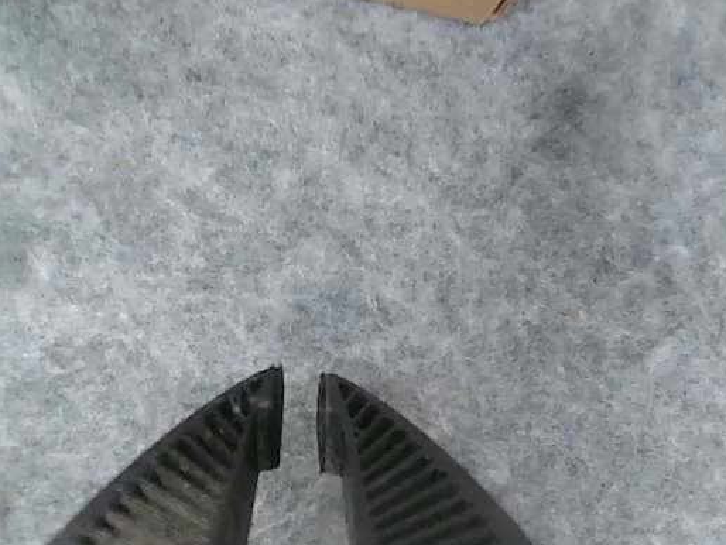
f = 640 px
Input: What distance is the point at 623,357 from the camera at? Report lengths in inches.
Output: The point at 623,357 sits 6.1 inches from the camera.
Input: Is the point at 26,387 in front of the point at 632,188, as seen from the camera?
Output: Yep.
Input: Length of the straight line joining the point at 356,38 and the point at 232,51? Report lengths in inches.
Output: The Euclidean distance from the point at 356,38 to the point at 232,51 measures 1.2 inches.
Input: Is the point at 356,38 in excess of 10 inches from the lens?
Output: Nope.
